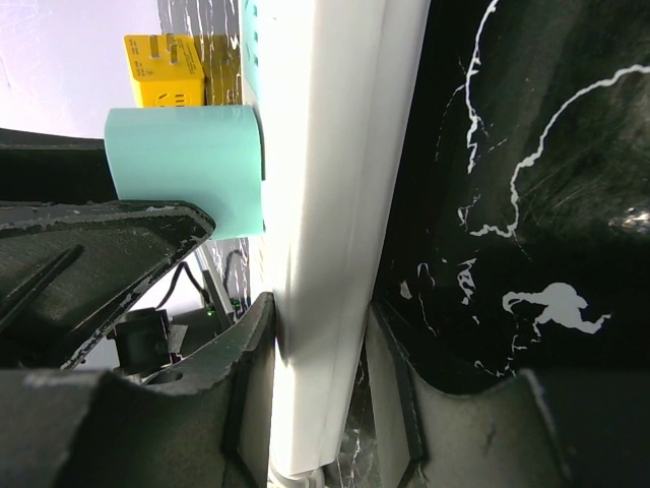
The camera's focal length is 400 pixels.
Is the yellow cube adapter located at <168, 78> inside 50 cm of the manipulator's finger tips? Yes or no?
yes

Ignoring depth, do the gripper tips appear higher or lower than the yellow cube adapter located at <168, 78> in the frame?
lower

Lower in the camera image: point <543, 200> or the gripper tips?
the gripper tips

